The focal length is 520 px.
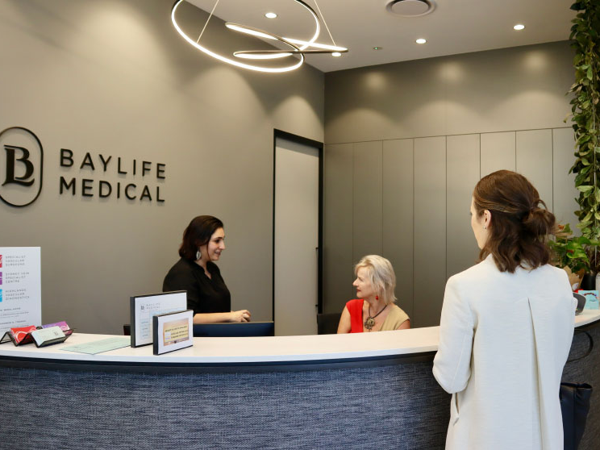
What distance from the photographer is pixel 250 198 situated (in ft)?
19.1

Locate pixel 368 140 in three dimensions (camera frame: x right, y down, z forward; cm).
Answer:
(91, -112, 694)

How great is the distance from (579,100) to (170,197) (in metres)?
3.47

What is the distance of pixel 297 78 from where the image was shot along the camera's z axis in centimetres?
664

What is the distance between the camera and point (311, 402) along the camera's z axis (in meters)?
2.02

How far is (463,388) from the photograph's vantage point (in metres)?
1.81

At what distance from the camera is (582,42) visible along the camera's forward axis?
3.99 metres

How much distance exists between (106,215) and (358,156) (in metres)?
3.79

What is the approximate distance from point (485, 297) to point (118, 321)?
3.31 meters

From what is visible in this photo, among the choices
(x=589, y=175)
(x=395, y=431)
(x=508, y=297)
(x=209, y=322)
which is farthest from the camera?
(x=589, y=175)

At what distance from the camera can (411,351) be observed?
2116mm

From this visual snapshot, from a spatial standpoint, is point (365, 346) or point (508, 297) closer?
point (508, 297)

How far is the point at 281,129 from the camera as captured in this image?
633cm

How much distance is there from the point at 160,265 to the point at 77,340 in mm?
2390

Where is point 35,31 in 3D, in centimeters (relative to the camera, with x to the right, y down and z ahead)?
(-182, -133, 361)

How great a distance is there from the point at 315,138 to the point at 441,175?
5.68 ft

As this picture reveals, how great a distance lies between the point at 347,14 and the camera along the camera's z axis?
5266mm

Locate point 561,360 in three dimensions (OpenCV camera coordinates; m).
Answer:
(0.92, 0.47, 1.84)

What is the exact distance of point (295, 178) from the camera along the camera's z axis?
22.1 ft

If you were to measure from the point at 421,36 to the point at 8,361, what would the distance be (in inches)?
207

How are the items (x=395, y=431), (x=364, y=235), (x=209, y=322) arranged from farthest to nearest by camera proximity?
(x=364, y=235) > (x=209, y=322) > (x=395, y=431)

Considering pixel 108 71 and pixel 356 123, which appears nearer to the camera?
pixel 108 71
